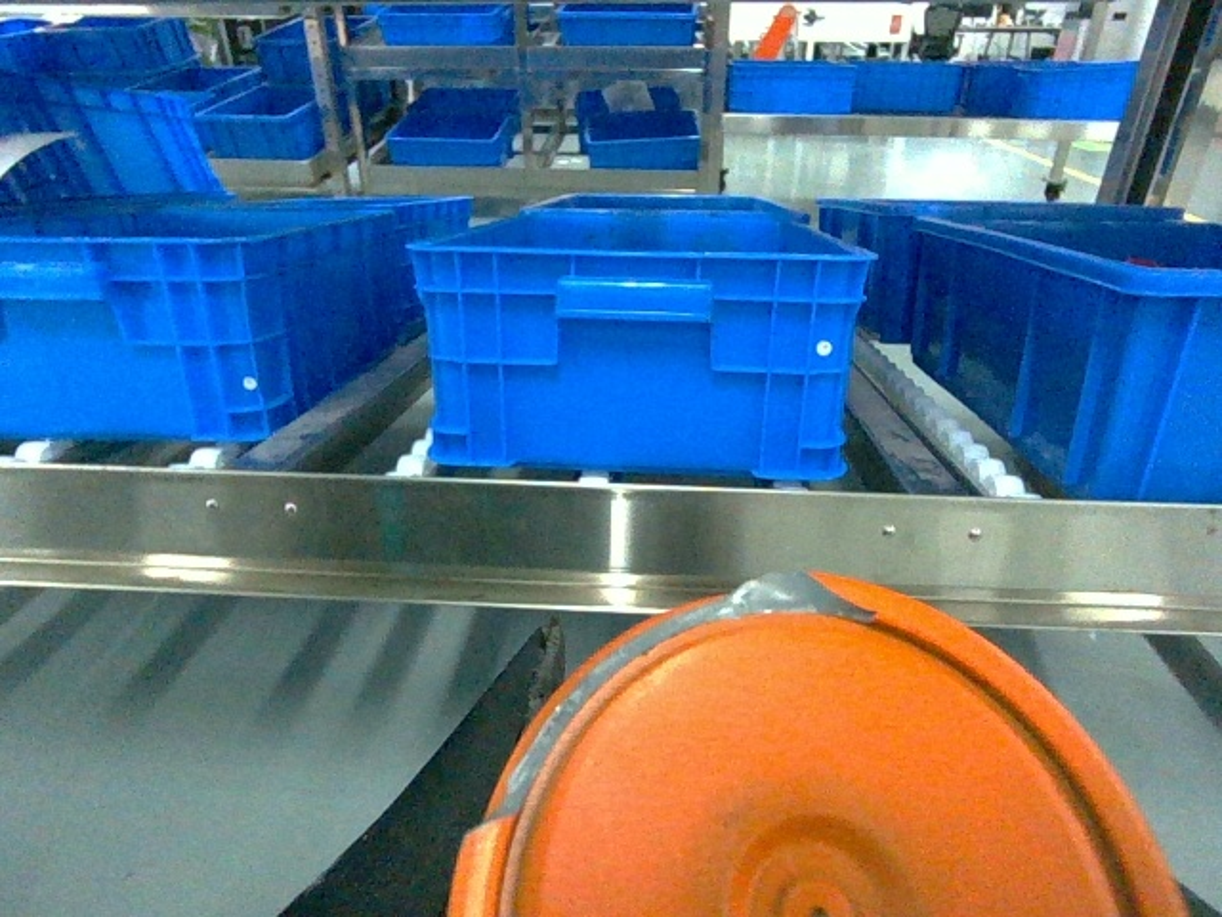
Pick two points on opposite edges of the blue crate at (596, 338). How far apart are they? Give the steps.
Physical size ≈ 29.5 cm
Opposite edges: (430, 331), (850, 349)
Apparent size = √((850 − 430)² + (349 − 331)²) = 420 px
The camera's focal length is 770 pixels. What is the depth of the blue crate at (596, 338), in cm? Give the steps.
Depth = focal length × physical size / apparent size = 770 × 29.5 / 420 = 54.1 cm
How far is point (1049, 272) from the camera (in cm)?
57.2
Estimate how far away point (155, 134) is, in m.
1.20
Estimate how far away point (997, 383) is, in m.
0.69
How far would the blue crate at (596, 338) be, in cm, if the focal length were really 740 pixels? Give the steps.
Depth = focal length × physical size / apparent size = 740 × 29.5 / 420 = 52.0 cm
